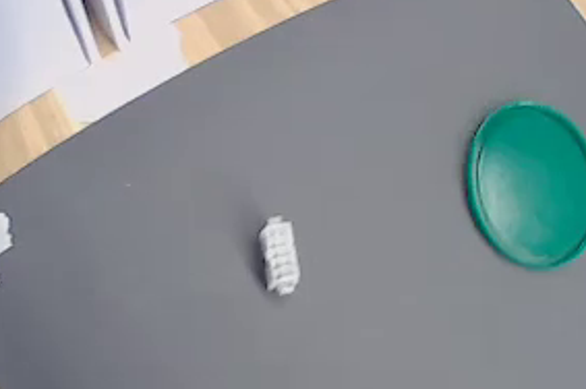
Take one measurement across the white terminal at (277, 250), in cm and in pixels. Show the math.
Real size ≈ 3.2 cm
Endpoints: (273, 216), (283, 296)
Apparent size = √((283 - 273)² + (296 - 216)²) = 81 px
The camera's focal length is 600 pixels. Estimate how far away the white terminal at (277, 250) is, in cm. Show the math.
Depth = focal length × real size / apparent size = 600 × 3.2 / 81 = 23.7 cm
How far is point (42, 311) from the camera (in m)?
0.243
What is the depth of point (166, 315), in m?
0.247
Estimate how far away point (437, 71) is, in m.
0.280
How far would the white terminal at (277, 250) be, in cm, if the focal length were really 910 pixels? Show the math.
Depth = focal length × real size / apparent size = 910 × 3.2 / 81 = 36.0 cm
